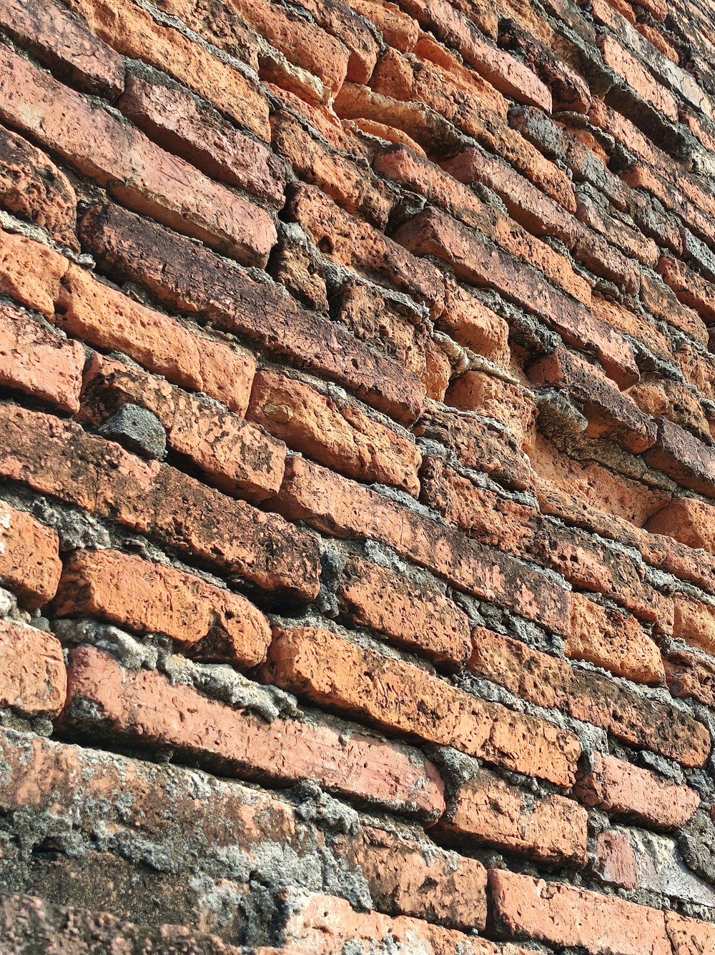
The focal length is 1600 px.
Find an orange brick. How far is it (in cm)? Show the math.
Location: (252, 738)
Endpoints: (68, 684), (441, 795)
Size in pixels = sqrt((441 - 68)**2 + (795 - 684)**2) = 389 px
Actual size ~ 24.0 cm
Distance = focal length * actual size / size in pixels = 1600 * 24.0 / 389 = 98.7 cm
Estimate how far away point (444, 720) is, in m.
1.110
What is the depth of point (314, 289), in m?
1.192
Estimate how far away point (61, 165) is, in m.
1.051
